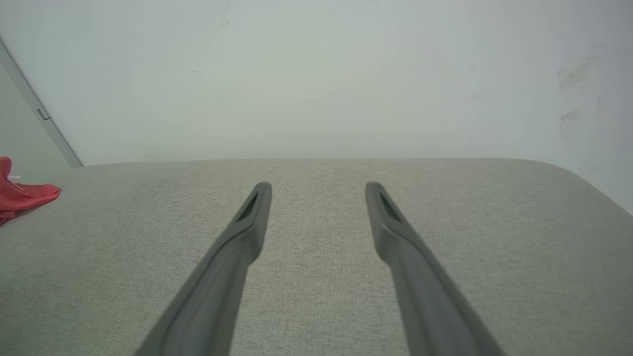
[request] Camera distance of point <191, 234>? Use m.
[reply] 0.306 m
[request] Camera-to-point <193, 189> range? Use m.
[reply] 0.402 m
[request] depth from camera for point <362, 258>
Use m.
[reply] 0.255 m
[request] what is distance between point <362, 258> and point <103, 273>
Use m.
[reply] 0.295 m
